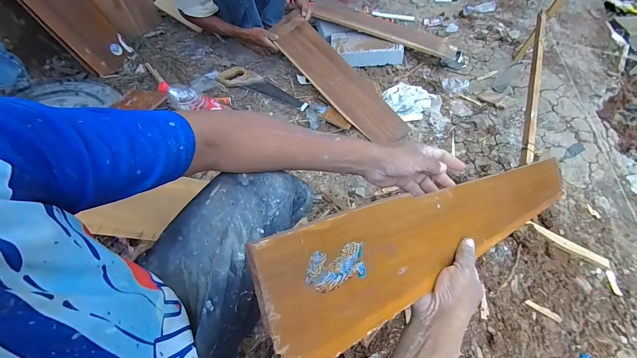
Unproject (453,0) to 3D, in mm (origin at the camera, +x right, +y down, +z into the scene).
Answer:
(830, -1093, 1645)

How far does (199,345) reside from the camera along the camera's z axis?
1.064 feet

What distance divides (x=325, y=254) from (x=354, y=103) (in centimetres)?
90.7

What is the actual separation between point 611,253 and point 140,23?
2.14 metres

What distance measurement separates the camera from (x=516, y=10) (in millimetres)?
1510

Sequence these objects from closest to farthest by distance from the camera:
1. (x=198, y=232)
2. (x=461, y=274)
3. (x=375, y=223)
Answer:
(x=375, y=223)
(x=461, y=274)
(x=198, y=232)

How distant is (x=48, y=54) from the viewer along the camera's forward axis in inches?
48.71

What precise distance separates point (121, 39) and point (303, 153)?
4.396ft

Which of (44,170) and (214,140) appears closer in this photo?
(44,170)

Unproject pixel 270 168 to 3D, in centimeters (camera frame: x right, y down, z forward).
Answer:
(-6.9, -1.5, 38.5)

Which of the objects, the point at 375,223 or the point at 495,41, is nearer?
the point at 375,223

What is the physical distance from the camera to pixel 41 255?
0.638ft

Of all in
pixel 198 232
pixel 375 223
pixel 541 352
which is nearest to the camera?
pixel 375 223

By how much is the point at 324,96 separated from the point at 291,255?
0.96 meters

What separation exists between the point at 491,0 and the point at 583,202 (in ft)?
4.48

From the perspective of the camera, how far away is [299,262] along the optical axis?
0.23 m

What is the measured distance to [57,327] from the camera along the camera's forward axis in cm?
18.9

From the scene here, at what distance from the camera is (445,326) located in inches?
11.77

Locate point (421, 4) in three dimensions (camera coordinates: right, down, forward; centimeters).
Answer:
(62.2, -105.2, 161.8)

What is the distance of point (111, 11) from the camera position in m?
1.32

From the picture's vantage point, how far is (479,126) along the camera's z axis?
103.1 centimetres

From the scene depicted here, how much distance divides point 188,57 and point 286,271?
4.467 feet

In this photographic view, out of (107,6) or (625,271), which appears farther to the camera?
(107,6)
